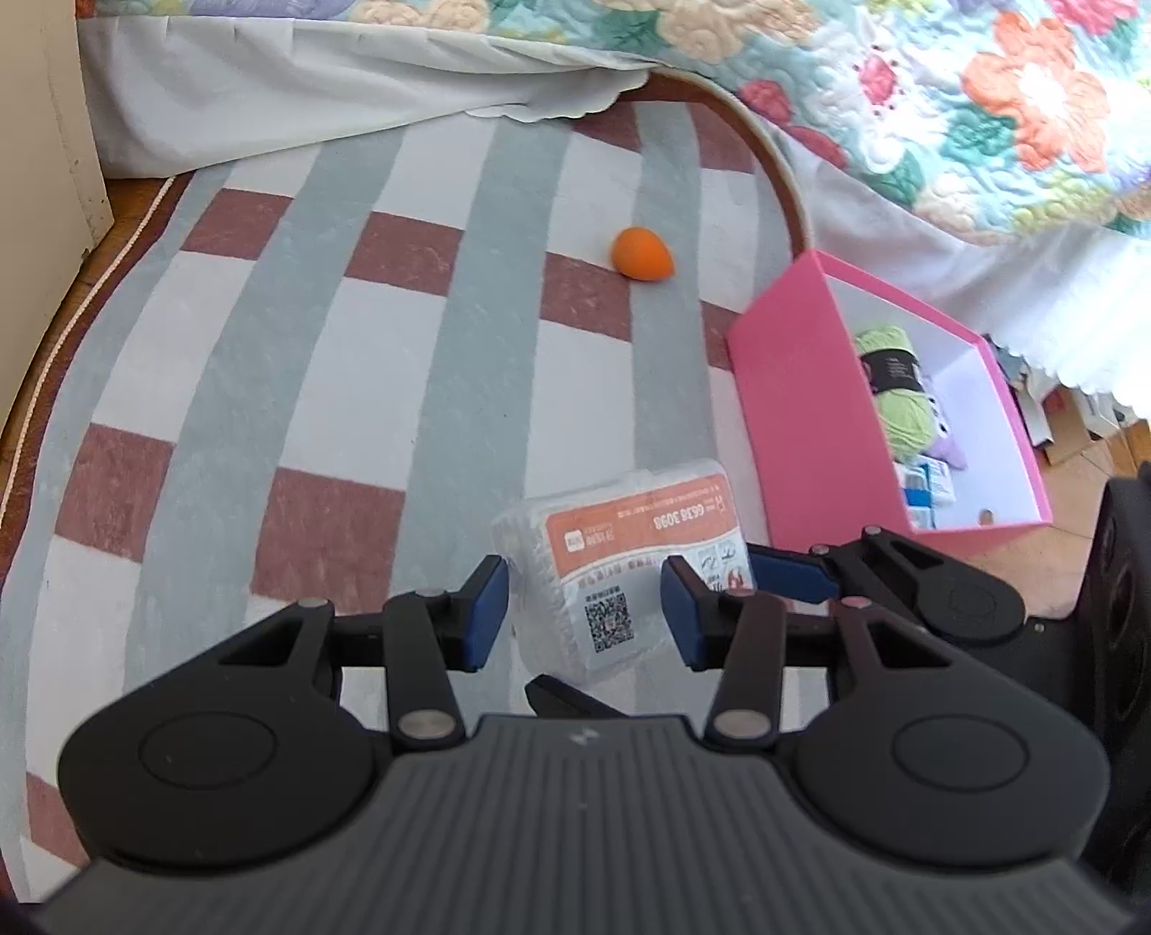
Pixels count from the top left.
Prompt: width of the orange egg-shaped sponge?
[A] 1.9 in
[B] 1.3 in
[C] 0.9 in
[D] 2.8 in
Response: A

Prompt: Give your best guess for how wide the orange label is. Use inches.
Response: 0.7 in

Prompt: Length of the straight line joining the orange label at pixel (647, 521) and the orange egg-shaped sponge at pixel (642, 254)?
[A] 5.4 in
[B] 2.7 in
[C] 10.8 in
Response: C

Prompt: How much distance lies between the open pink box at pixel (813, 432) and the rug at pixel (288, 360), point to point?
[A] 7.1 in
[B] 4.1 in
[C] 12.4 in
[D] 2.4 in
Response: C

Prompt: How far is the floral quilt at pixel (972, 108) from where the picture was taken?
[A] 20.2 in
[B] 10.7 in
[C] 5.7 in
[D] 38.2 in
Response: B

